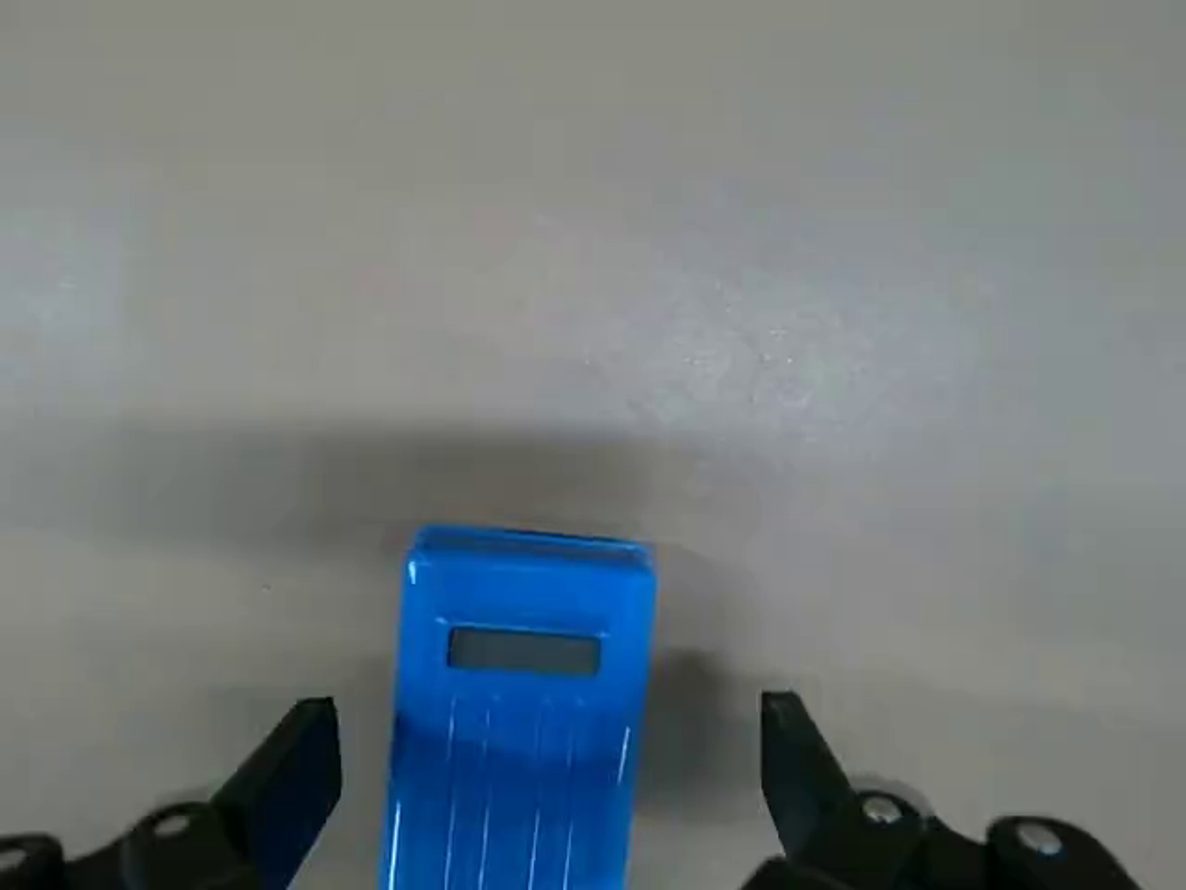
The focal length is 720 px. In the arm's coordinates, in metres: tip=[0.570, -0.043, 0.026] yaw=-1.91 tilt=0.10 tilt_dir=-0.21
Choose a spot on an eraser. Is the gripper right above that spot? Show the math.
Eraser: at (527, 696)
Going straight down, the gripper lands at: (556, 699)
Gap right in the picture ≈ -0.005 m
Gap up in the picture ≈ 0.006 m
Picture right, in the arm's axes = (cos(yaw), sin(yaw)) = (cos(-1.91), sin(-1.91)) = (-0.333, -0.943)
Picture up, in the arm's axes = (-sin(yaw), cos(yaw)) = (0.943, -0.333)
Move = gap right × picture right + gap up × picture up = -0.005 × (-0.333, -0.943) + 0.006 × (0.943, -0.333) = (0.007, 0.003) m
Goal = tip + move = (0.570, -0.043) + (0.007, 0.003) = (0.577, -0.040) m
Distance to move = √(0.007² + 0.003²) = 0.008 m
Lined up (within 0.02 m)? 0.008 < 0.02, so yes
